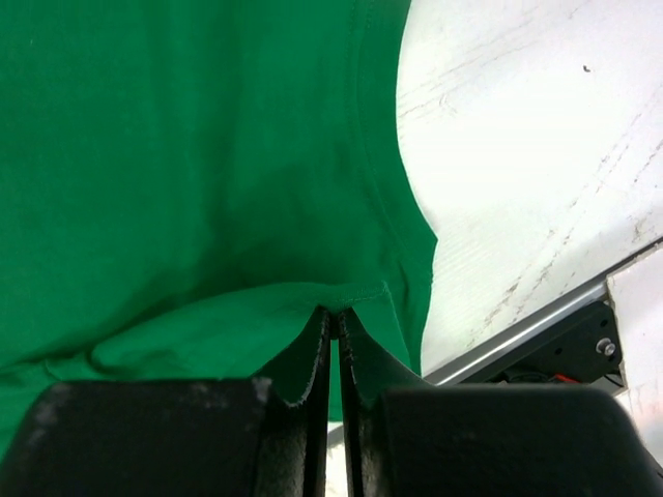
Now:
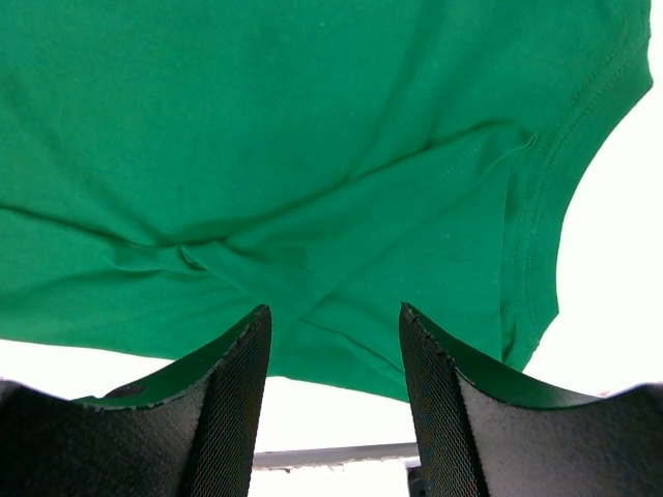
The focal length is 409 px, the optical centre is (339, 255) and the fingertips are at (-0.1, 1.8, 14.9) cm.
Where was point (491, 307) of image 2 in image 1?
[371, 262]
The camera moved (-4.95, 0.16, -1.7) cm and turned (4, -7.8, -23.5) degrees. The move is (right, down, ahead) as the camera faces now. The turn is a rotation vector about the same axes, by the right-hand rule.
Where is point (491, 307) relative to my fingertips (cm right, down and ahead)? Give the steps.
Same point in image 1: (371, 262)
Lens distortion: small
Without the rotation = (371, 262) rotated by (-4, 7.8, 23.5) degrees = (415, 314)
Disparity in x = 415 − 491 = -76 px
Pixels from centre = 415 − 339 = 76 px
Depth = (focal length × move right − pixels from centre × move ahead) / disparity = (409 × (-4.95) − 76 × (-1.7)) / (-76) = (-2024.55 − (-129.2)) / (-76) = -1895.35 / (-76) = 24.9 cm
Right of the camera = (x − centre x) × depth / focal length = (491 − 339) × 24.9 / 409 = 9.3 cm
Down from the camera = (y − centre y) × depth / focal length = (307 − 255) × 24.9 / 409 = 3.2 cm
Offset = (right, down, depth) − fingertips = (9.3, 3.2, 24.9) − (-0.1, 1.8, 14.9) = (9.4, 1.4, 10.0) cm
If I closed now, would that point be between the fingertips? no
